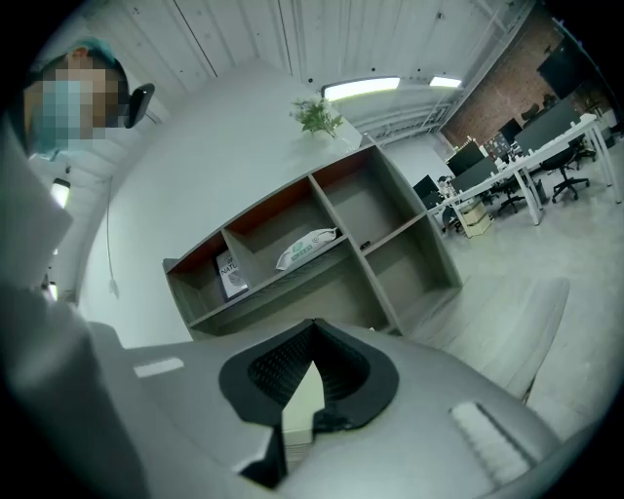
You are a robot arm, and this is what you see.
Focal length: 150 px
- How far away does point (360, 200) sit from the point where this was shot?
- 0.540 metres
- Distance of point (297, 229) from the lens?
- 0.535 metres
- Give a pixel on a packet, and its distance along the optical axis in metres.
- (304, 247), 0.412 metres
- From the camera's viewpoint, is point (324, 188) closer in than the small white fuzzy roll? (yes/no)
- Small white fuzzy roll not found
